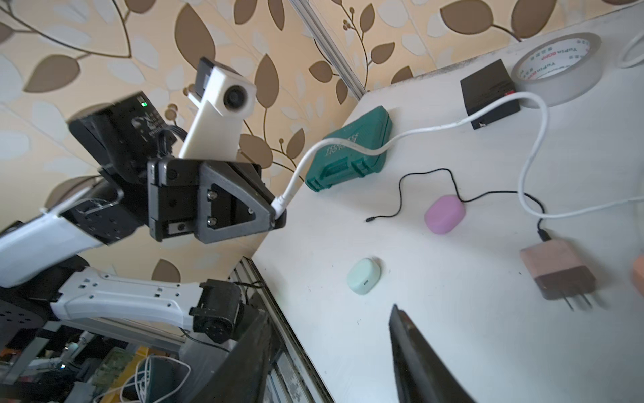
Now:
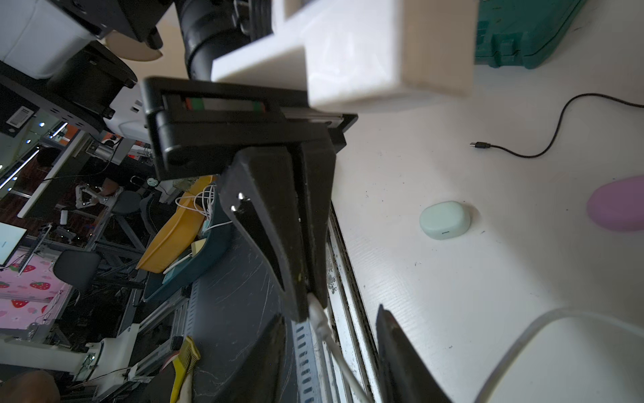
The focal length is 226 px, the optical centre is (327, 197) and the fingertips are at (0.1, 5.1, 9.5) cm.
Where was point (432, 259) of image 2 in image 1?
[366, 310]
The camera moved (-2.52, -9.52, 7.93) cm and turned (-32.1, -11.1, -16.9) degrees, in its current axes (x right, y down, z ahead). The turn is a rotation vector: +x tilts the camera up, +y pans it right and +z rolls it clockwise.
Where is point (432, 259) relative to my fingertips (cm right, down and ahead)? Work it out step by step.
In image 1: (366, 310)
Lens distortion: small
Corrected for the turn = (366, 310) rotated by (32.1, 11.1, 16.9) degrees = (392, 190)
Disparity in y = 190 - 259 = -69 px
Pixels from centre = 190 - 197 = -7 px
Depth = (focal length · move down - pixels from centre · move ahead) / disparity = (226 · (-9.52) - (-7) · 7.93) / (-69) = (-2151.52 - (-55.51)) / (-69) = -2096.01 / (-69) = 30.4 cm
Right of the camera ≈ 14.1 cm
Down from the camera ≈ 7.8 cm
From the fingertips = (right, down, depth) - fingertips = (14.1, 7.8, 30.4) - (0.1, 5.1, 9.5) = (14.0, 2.7, 20.9) cm
Between the fingers? no
